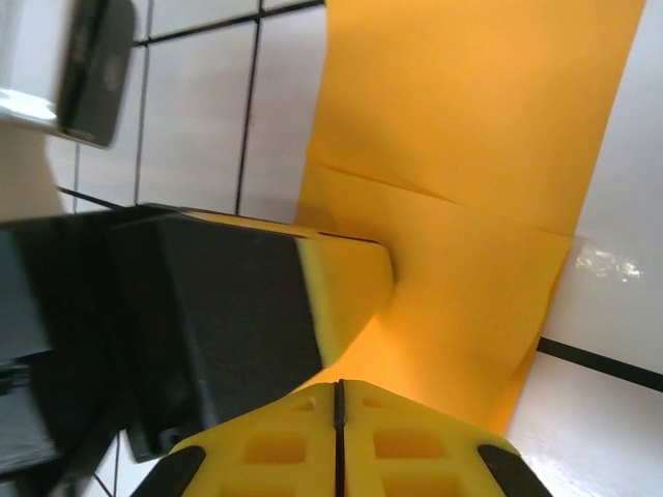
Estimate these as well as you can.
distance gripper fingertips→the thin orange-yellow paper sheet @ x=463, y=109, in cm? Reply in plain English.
Measured from the fingertips, the thin orange-yellow paper sheet @ x=463, y=109 is 8.8cm away.
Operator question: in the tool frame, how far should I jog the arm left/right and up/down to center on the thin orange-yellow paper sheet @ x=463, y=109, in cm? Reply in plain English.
To line the gripper up with the thin orange-yellow paper sheet @ x=463, y=109 in its own frame, it should move 3.6cm right and 5.7cm up.
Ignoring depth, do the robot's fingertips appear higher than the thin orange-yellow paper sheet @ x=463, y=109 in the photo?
No.
